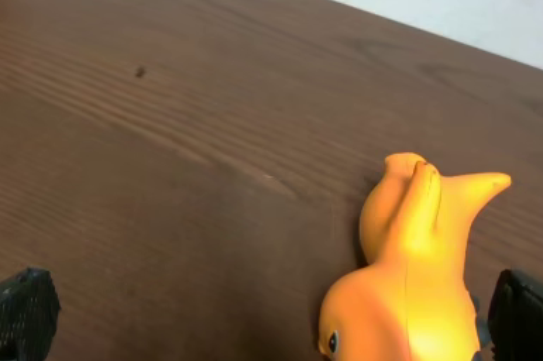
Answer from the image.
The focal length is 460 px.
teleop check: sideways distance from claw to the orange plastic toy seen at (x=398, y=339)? Right: 54 mm.
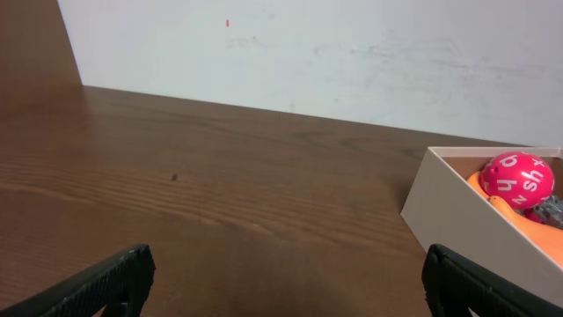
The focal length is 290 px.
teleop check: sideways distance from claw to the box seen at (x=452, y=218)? Right: 166 mm.
